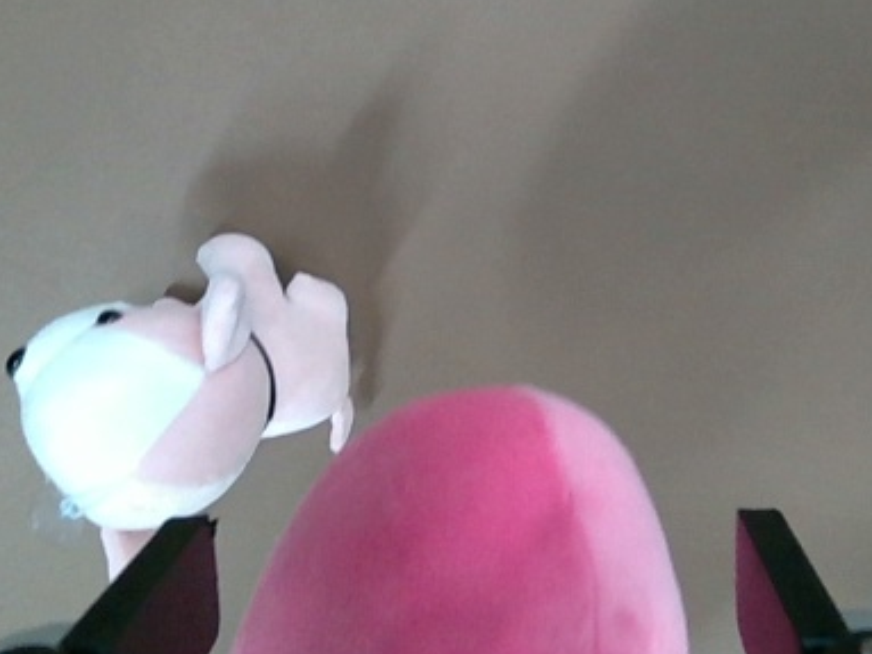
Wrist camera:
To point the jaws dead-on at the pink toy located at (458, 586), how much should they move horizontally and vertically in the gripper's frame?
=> Left 0.009 m, down 0.056 m
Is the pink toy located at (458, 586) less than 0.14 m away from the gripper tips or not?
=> Yes
